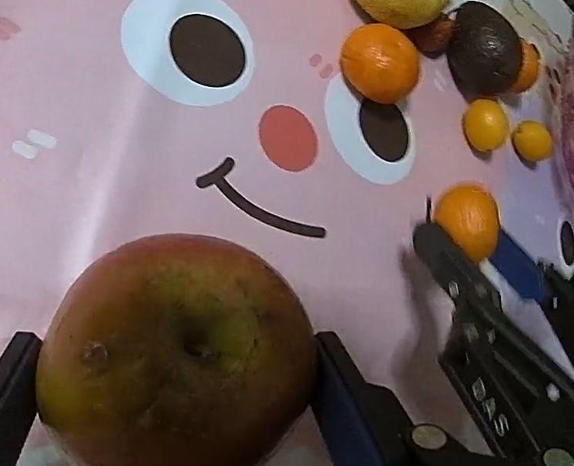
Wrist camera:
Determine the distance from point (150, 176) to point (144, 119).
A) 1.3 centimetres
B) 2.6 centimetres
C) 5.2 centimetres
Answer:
B)
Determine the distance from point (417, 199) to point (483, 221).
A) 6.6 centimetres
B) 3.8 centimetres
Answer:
A)
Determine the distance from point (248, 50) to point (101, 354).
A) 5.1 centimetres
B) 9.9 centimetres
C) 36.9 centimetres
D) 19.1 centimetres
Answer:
D)
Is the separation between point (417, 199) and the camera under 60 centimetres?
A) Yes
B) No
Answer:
A)
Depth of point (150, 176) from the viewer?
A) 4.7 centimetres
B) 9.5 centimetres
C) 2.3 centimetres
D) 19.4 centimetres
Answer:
D)
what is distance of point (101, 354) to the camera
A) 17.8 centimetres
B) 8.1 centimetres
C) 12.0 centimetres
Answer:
B)
